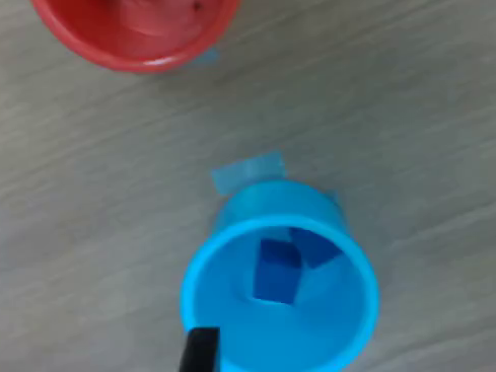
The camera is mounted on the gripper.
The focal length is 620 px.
> If this photo were flipped top-to-bottom, which side of the red cup would the blue cube located at 279,268 be on: left or right?
right
> If a detector's box slid from the blue cube located at 279,268 onto the red cup by mistake, did it slide right or left?
left
